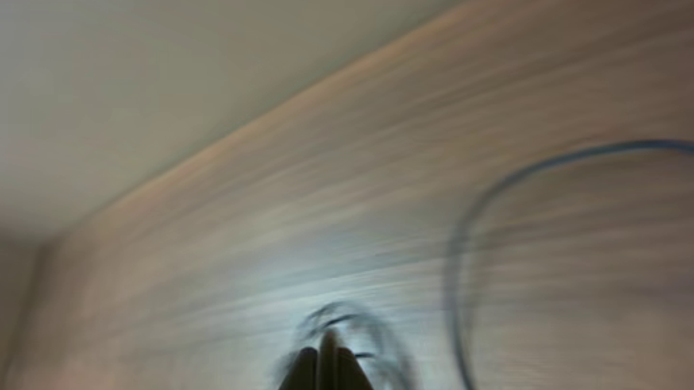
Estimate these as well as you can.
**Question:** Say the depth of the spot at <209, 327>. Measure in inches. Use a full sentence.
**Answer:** Measured from the camera, the spot at <209, 327> is 18.5 in away.

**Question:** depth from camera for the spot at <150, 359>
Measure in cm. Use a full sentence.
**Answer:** In this image, the depth of the spot at <150, 359> is roughly 52.2 cm.

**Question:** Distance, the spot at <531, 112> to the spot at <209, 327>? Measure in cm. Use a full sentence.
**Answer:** Measured in 3D, the distance from the spot at <531, 112> to the spot at <209, 327> is 38.0 cm.

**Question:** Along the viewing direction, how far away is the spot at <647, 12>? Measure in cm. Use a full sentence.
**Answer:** In this image, the depth of the spot at <647, 12> is roughly 29.4 cm.

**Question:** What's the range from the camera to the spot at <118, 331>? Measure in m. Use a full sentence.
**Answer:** The distance between the lens and the spot at <118, 331> is 0.598 m.

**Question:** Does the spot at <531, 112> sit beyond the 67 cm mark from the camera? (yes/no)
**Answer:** No.

